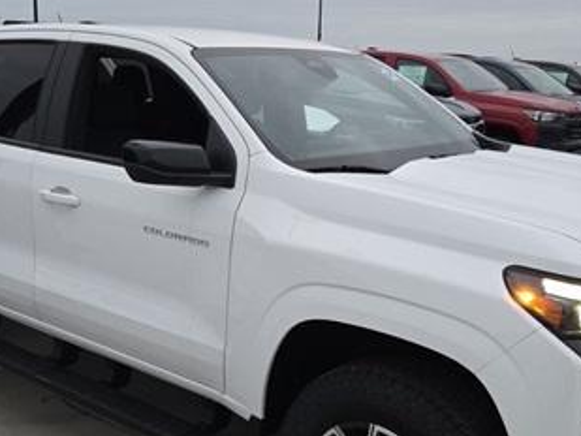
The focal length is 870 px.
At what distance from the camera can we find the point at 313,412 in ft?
8.89

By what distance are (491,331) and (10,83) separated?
2614 millimetres

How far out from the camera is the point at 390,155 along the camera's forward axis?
127 inches

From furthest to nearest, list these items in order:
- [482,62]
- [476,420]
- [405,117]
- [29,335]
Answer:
[482,62] > [29,335] > [405,117] > [476,420]

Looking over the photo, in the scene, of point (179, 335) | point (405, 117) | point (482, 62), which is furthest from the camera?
point (482, 62)

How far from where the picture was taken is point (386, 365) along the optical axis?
2575 millimetres

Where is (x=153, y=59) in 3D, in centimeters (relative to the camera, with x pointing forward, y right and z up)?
(339, -53, 62)

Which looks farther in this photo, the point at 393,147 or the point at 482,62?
the point at 482,62

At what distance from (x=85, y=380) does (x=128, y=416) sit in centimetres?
43

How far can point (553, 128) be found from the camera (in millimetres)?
11147

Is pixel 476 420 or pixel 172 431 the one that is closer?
pixel 476 420

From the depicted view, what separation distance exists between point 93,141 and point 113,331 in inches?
30.9

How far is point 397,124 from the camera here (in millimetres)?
3593

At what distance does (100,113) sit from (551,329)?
6.96ft

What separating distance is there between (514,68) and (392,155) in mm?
10920

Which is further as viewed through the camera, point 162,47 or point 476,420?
point 162,47

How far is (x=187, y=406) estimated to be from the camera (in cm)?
422

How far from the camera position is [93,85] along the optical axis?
3618 millimetres

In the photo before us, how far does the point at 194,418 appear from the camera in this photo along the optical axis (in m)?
4.08

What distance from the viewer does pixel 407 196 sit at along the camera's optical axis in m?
2.61

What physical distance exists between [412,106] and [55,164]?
1.56 meters

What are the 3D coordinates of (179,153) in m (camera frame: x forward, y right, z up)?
(2.81, -0.36, 0.21)

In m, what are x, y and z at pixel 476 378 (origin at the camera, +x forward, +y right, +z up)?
(2.39, 0.52, -0.45)
